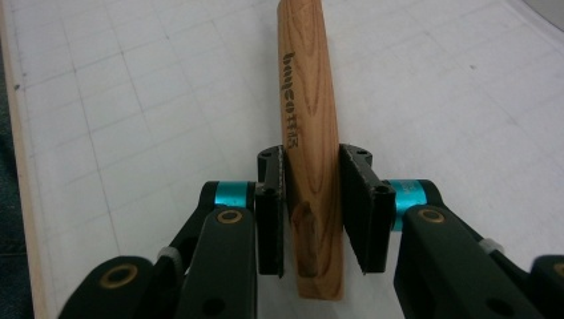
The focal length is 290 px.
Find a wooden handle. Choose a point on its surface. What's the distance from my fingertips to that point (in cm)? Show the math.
Where the fingertips would meet: pixel (304, 176), depth ≈ 11.2 cm
Wooden handle: pixel (307, 117), depth ≈ 9.3 cm
Forward = object depth - fingertip depth = 9.3 - 11.2 = -1.9 cm
Right of the fingertips ≈ 0.0 cm
Down from the fingertips ≈ -2.0 cm
Total distance = √(forward² + right² + down²) = √((-1.9)² + 0.0² + (-2.0)²) = 2.8 cm
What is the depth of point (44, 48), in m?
0.145
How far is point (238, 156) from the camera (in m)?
0.118
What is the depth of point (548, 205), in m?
0.108
